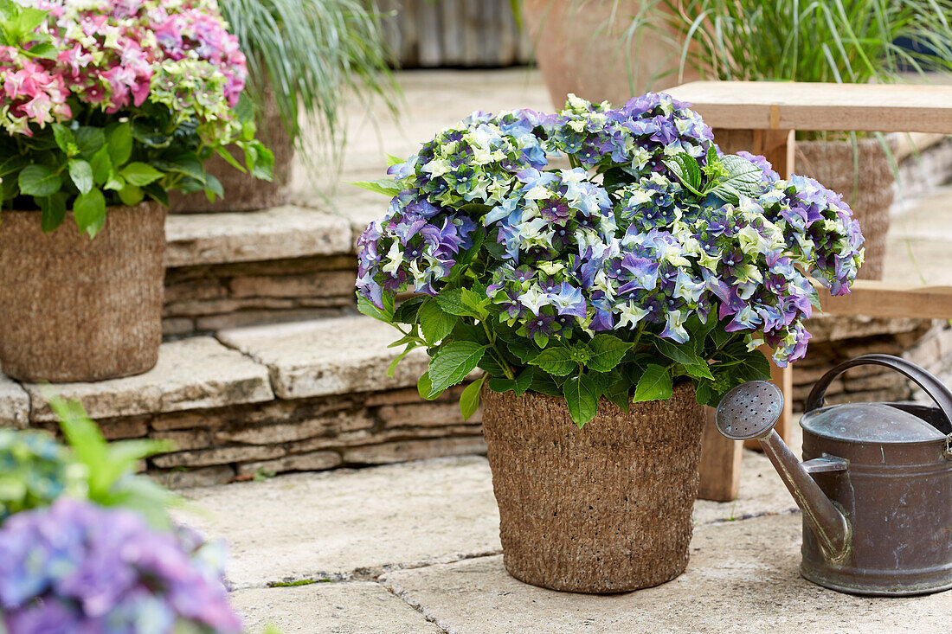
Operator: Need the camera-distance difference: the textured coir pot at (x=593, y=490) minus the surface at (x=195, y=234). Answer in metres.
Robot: -0.68
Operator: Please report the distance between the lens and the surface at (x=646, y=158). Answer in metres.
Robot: 1.95
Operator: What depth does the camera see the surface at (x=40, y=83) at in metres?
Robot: 2.20
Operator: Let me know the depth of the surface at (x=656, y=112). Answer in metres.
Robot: 1.99
